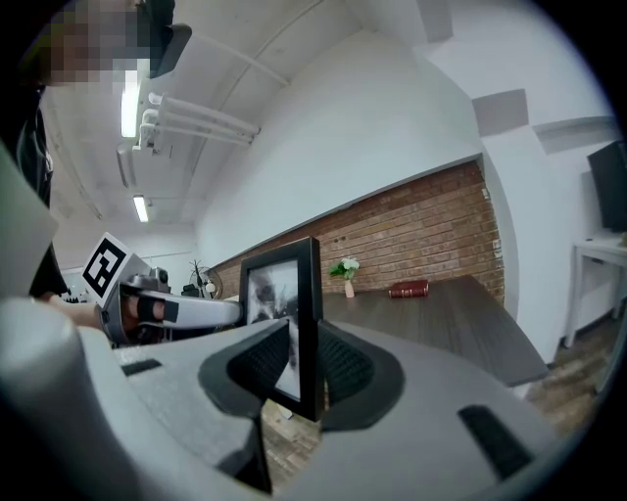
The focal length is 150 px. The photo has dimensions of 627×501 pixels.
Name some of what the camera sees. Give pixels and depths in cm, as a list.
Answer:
- brick wall (411,235): 86.6 cm

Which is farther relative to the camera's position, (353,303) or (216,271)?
(216,271)

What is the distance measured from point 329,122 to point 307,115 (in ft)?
0.979

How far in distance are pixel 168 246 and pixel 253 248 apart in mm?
3592

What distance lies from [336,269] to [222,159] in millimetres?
2651

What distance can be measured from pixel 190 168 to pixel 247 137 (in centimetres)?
150.6

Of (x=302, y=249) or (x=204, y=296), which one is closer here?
(x=302, y=249)

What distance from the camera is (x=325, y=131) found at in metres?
1.009

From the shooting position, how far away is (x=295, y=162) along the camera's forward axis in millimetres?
1250

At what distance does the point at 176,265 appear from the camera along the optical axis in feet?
11.582

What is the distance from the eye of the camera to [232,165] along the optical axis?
6.715 feet

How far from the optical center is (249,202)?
180.7 cm

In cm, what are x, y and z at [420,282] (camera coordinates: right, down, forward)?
(71.1, 19.5, 76.8)

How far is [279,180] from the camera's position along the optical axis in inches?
55.32

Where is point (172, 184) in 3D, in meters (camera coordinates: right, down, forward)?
(-2.722, -1.370, 2.312)

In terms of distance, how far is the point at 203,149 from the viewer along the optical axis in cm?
181.8

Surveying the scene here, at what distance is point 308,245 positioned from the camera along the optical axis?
0.407ft
